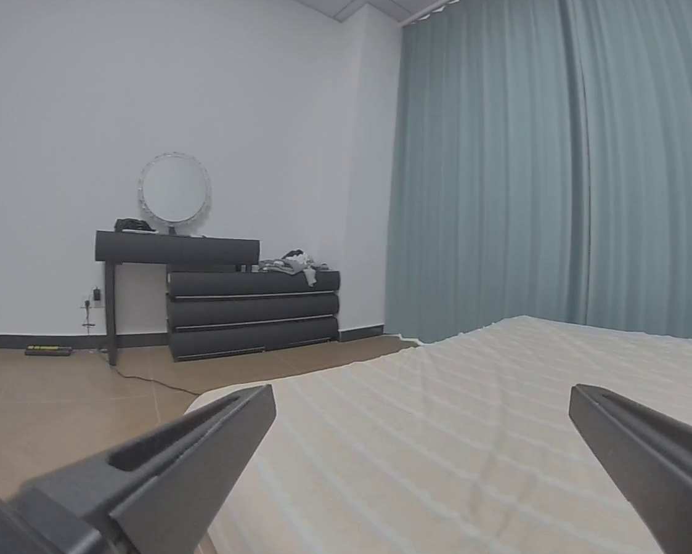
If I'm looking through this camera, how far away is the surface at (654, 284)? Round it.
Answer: 1.07 meters
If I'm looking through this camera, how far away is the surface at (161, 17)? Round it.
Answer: 1.78 meters
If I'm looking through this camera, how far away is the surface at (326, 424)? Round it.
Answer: 0.58 meters
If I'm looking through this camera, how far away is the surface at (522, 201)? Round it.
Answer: 1.65 meters
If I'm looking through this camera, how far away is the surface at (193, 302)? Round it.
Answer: 1.94 meters
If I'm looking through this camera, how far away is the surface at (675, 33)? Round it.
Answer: 0.77 meters
